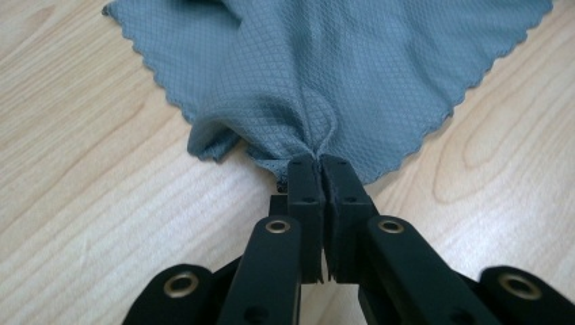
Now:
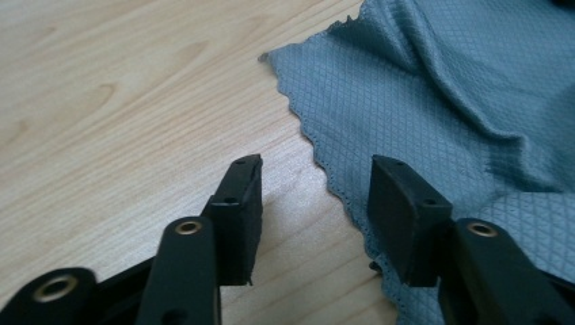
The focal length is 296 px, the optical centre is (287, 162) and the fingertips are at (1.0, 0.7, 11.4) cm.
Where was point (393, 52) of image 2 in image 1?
out of view
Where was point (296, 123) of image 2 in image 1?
[140, 59]
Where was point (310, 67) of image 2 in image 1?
[147, 11]
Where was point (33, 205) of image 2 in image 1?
out of view
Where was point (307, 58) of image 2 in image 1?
[144, 5]
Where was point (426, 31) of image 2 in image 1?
out of view
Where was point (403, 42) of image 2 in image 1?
out of view
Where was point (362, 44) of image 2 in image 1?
out of view
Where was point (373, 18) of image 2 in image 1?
out of view
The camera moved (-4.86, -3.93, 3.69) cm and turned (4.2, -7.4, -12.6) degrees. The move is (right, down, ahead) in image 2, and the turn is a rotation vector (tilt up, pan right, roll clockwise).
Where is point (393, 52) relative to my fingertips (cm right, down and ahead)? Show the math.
Match in image 1: out of view, so can't triangulate
Depth ≈ 13.5 cm
Right of the camera = (x - centre x) · depth / focal length = (393 - 287) · 13.5 / 296 = 4.8 cm
Down from the camera = (y - centre y) · depth / focal length = (52 - 162) · 13.5 / 296 = -5.0 cm
From the fingertips = (right, down, depth) - fingertips = (4.8, -5.0, 13.5) - (1.0, 0.7, 11.4) = (3.8, -5.7, 2.1) cm
Would closing now pinch that exact spot? no
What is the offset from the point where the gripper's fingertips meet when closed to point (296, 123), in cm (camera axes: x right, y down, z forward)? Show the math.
Match in image 1: (140, 59)
Lens distortion: small
With the camera's turn undone = (140, 59) rotated by (-4.2, 7.4, 12.6) degrees = (209, 64)
Shift in x = 209 - 296 = -87 px
Pixels from centre = 209 - 287 = -78 px
Depth = (focal length · move right - pixels from centre · move ahead) / shift = (296 · (-4.86) - (-78) · 3.69) / (-87) = (-1438.56 - (-287.82)) / (-87) = -1150.74 / (-87) = 13.2 cm
Right of the camera = (x - centre x) · depth / focal length = (296 - 287) · 13.2 / 296 = 0.4 cm
Down from the camera = (y - centre y) · depth / focal length = (123 - 162) · 13.2 / 296 = -1.7 cm
From the fingertips = (right, down, depth) - fingertips = (0.4, -1.7, 13.2) - (1.0, 0.7, 11.4) = (-0.6, -2.4, 1.8) cm
Would closing now pinch that exact spot? no
